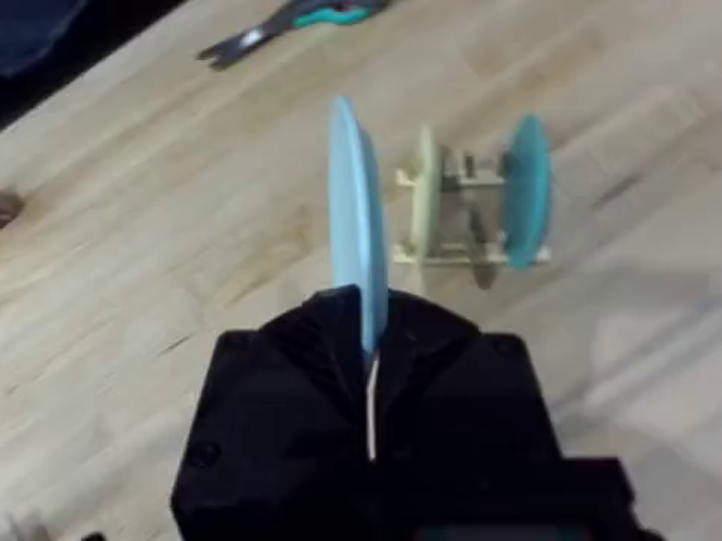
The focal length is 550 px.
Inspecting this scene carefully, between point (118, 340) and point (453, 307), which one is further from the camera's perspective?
point (118, 340)

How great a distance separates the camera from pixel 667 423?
0.416 metres

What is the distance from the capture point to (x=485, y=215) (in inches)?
18.57

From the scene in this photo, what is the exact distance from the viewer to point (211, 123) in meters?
0.545

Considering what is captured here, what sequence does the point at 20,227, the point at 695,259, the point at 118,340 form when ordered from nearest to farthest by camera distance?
the point at 695,259
the point at 118,340
the point at 20,227

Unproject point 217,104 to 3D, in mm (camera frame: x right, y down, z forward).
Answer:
(-144, -166, 548)

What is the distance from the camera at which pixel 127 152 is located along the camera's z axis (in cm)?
55.9

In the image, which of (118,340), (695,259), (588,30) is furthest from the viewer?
(118,340)

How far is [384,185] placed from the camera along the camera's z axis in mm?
497

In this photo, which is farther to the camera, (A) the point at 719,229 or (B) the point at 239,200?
(B) the point at 239,200

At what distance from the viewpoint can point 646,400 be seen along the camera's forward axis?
1.382ft

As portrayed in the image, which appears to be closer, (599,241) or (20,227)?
(599,241)

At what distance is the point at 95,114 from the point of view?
57.6cm

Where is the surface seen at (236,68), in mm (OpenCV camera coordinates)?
(-125, -204, 552)

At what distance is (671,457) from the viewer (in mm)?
411

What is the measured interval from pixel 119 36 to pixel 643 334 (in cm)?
64.7

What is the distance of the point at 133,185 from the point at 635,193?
465 millimetres

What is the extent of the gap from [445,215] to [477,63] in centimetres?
14.7

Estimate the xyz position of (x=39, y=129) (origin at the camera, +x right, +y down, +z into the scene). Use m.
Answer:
(-0.343, -0.151, 0.587)

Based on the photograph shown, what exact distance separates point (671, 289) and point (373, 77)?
318 millimetres

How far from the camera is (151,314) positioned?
0.520 meters

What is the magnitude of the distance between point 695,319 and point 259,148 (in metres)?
0.404

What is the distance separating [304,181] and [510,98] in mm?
200
